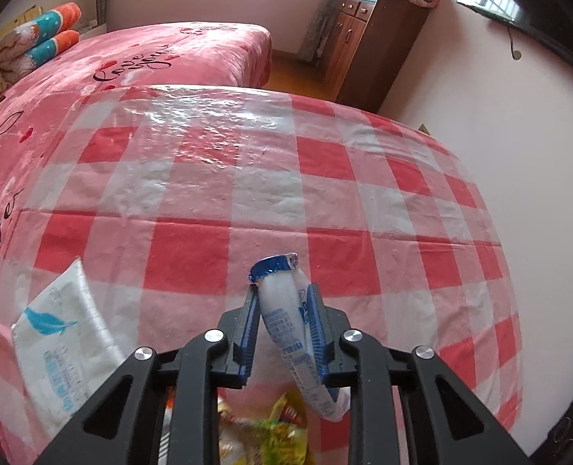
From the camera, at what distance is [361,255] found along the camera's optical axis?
0.18 m

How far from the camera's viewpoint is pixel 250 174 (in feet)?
0.64

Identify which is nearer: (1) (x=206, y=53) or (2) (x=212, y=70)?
(2) (x=212, y=70)

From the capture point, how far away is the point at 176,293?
136 millimetres

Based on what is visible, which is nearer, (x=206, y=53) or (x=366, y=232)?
(x=366, y=232)

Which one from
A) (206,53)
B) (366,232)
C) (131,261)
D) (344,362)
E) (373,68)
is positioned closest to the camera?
(344,362)

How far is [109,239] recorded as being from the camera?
0.14 meters

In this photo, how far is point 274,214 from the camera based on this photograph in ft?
0.60

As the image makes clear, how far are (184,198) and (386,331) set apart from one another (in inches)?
7.24

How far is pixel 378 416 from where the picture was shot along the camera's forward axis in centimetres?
4.2

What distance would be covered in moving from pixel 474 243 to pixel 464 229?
0.02m

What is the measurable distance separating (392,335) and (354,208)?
0.11 m

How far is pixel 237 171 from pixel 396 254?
0.15m

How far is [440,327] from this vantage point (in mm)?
165

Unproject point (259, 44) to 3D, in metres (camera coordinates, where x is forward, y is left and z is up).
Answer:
(0.855, 0.123, 0.888)

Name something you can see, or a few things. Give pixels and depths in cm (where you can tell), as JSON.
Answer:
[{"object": "wall", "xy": [520, 133]}, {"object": "yellow snack bag", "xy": [272, 439]}, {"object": "brown cabinet", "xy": [365, 45], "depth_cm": 97.1}, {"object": "white tissue pack", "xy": [59, 342]}, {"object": "pink blanket", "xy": [152, 60], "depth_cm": 50.0}]

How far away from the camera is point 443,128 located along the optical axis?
31.28 inches

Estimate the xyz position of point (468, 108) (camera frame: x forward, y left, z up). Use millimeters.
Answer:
(633, -720, 487)
